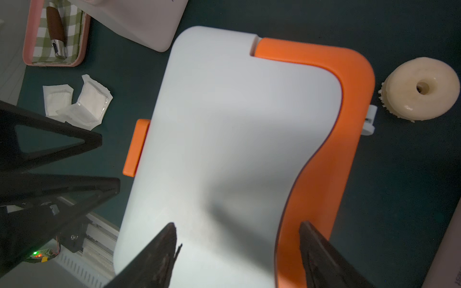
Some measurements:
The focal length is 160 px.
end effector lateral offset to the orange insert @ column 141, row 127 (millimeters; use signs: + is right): -83
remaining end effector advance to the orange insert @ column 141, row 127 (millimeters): 70
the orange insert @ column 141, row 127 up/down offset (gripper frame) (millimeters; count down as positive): -34
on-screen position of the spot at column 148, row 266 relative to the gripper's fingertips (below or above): below
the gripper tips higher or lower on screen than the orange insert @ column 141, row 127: lower
